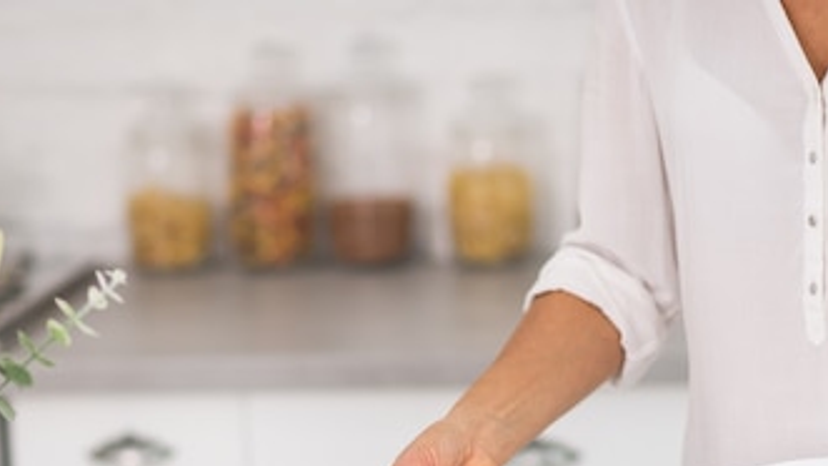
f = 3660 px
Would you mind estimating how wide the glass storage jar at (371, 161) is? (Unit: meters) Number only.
0.10
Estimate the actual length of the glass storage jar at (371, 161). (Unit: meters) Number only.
0.27
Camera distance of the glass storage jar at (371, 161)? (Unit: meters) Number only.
4.52
